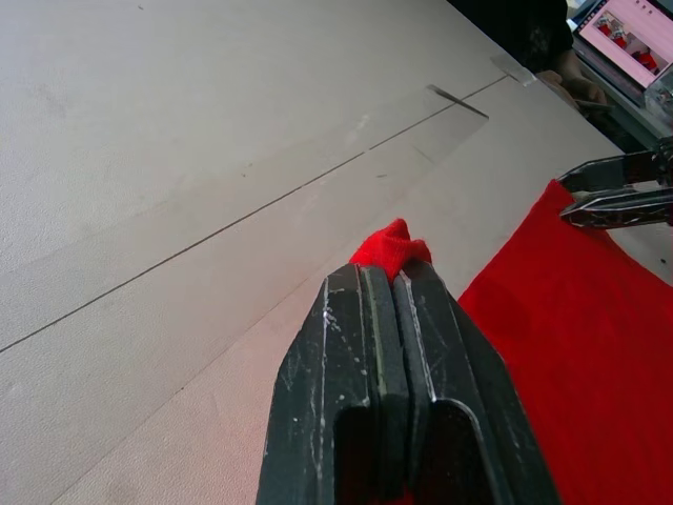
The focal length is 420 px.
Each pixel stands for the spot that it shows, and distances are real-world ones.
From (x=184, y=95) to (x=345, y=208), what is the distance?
0.088 m

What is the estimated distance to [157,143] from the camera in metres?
0.160

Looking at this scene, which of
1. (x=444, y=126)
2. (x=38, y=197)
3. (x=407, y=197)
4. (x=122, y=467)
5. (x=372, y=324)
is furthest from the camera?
(x=444, y=126)

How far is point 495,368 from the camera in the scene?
0.061 m

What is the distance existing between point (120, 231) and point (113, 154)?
3.5 centimetres

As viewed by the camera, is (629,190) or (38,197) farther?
(629,190)

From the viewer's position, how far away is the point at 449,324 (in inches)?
2.60

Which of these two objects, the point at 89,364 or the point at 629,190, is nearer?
the point at 89,364

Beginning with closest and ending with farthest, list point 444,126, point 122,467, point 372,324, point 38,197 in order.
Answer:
point 372,324
point 122,467
point 38,197
point 444,126

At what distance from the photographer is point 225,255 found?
14.4 cm

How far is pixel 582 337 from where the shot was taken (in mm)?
204

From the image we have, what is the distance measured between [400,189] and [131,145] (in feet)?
0.434

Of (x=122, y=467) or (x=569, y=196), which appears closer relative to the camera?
(x=122, y=467)

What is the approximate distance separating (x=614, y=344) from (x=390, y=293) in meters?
0.192

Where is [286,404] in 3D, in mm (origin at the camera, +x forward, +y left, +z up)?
(58, 7, -22)

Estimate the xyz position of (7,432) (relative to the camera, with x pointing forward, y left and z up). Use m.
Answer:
(0.086, 0.069, -0.038)

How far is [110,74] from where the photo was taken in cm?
17.0

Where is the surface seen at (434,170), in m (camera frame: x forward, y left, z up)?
(0.256, -0.060, 0.050)

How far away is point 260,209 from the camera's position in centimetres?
16.6

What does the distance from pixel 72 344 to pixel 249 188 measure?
89 mm

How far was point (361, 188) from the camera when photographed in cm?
20.9

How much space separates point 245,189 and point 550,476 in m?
0.143

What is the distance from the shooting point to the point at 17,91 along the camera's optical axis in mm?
142
